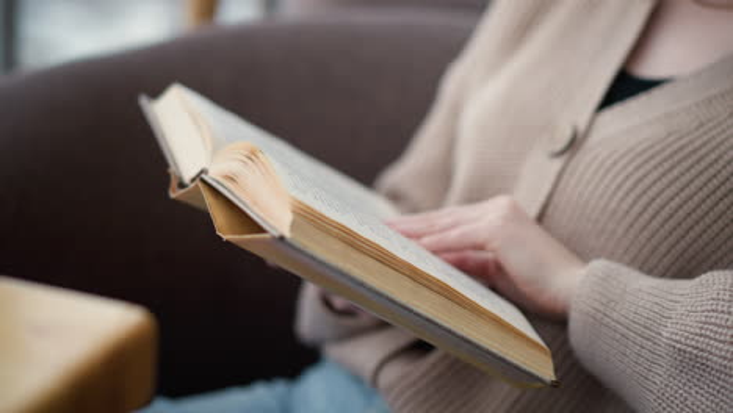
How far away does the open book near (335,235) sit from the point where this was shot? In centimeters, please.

about 55.6cm

